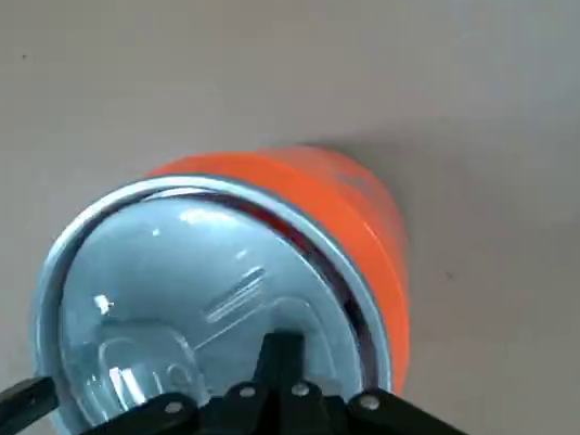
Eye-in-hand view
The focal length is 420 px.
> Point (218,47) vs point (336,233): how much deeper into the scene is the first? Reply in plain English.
With point (336,233) set to zero depth, point (218,47) sits at 7.9 in.
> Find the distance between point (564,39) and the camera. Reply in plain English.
From the lens, point (564,39) is about 11.8 in away.
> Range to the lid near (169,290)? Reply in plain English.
Seen from the camera, the lid near (169,290) lies at a depth of 6.8 in.
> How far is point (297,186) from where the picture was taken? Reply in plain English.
The camera's distance to point (297,186) comes out to 7.1 in.
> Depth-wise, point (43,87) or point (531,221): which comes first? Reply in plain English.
Looking at point (43,87) and point (531,221), what sits nearer the lens is point (531,221).
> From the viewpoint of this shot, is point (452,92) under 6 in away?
no
